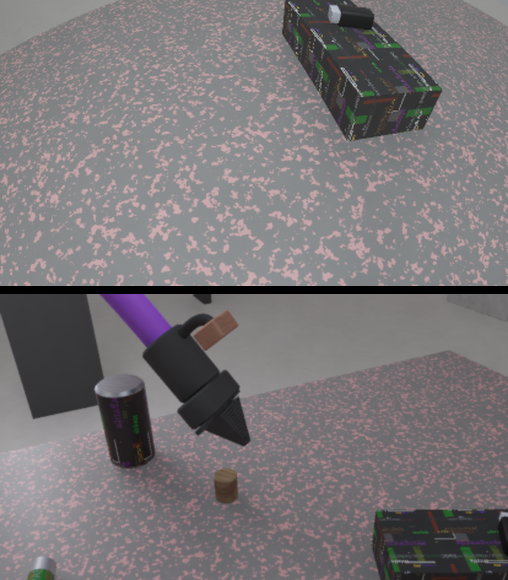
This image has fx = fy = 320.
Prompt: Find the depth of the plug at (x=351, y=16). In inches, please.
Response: 12.3 in

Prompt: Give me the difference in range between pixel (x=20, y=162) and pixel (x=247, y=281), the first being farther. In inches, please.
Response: 2.7 in

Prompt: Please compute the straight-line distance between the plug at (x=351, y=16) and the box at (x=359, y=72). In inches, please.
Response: 3.5 in

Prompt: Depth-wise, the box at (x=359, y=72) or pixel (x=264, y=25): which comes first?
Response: The box at (x=359, y=72)

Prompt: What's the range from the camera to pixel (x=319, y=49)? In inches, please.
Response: 12.0 in

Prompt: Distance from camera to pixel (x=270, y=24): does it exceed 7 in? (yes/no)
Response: Yes

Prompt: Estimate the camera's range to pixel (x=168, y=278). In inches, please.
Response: 7.6 in

